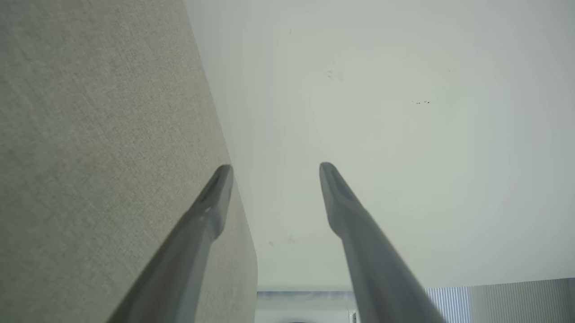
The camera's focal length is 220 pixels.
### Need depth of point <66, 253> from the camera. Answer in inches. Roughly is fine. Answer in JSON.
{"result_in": 5}

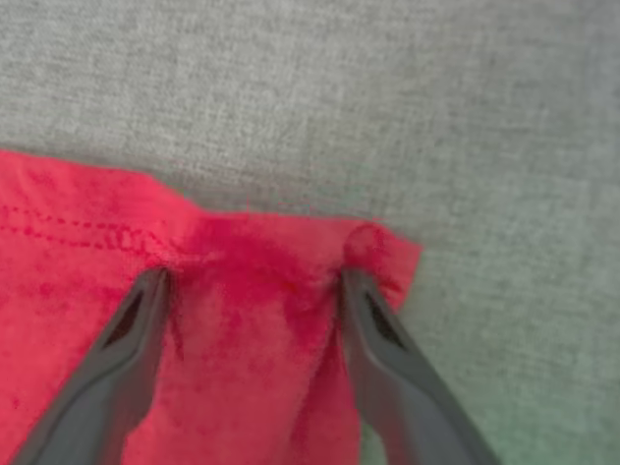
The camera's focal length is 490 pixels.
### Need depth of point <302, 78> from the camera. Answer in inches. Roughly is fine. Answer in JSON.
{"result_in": 4}

